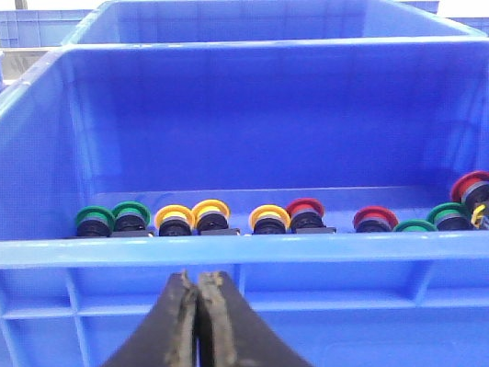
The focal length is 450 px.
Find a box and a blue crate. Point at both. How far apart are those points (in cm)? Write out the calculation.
Box: at (149, 22), depth ≈ 70.4 cm
Blue crate: at (22, 28), depth ≈ 135.6 cm
Difference in the image plane ≈ 50.4 cm
Depth difference = 135.6 - 70.4 = 65.2 cm
Straight-line distance = √(difference in the image plane² + depth difference²) = √(50.4² + 65.2²) = 82.4 cm
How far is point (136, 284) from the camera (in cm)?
17.3
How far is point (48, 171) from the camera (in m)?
0.361
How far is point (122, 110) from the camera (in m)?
0.447
